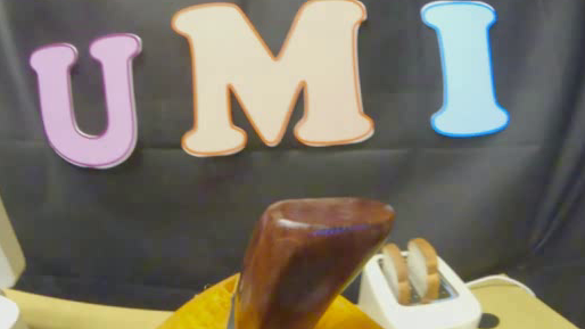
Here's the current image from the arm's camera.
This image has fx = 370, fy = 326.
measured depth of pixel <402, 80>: 25.3 inches.
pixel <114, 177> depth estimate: 26.5 inches.
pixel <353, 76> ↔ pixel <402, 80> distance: 3.8 inches.
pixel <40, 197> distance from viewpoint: 26.6 inches.
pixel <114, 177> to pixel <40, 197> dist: 8.5 inches.
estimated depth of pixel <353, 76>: 25.2 inches.
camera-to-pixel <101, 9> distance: 23.4 inches.
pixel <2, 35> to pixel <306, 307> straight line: 34.9 inches.
